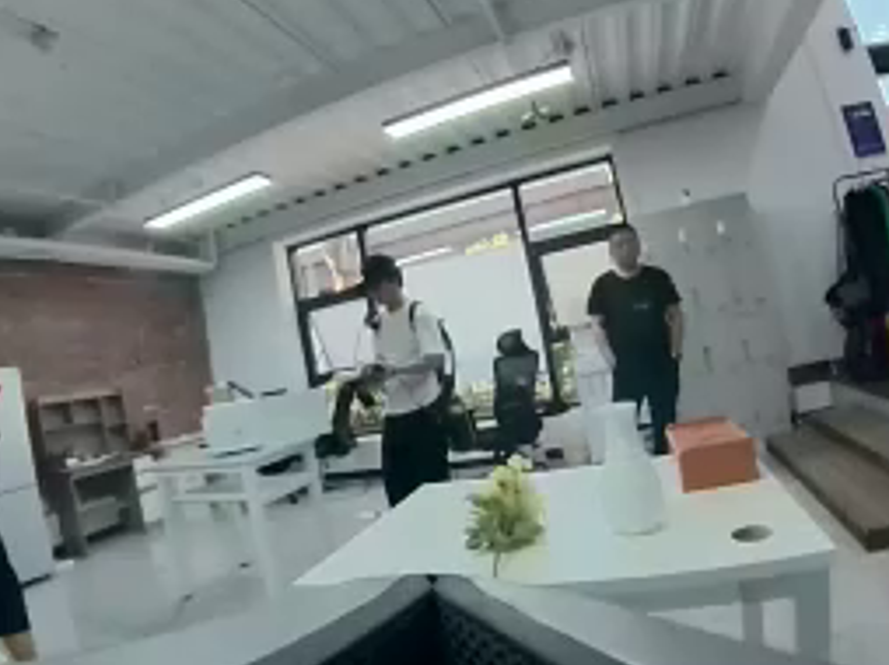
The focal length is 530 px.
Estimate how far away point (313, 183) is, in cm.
470.1
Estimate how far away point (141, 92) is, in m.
2.67
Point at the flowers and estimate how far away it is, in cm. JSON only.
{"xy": [509, 519], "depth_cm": 81.9}
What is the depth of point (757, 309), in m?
3.42
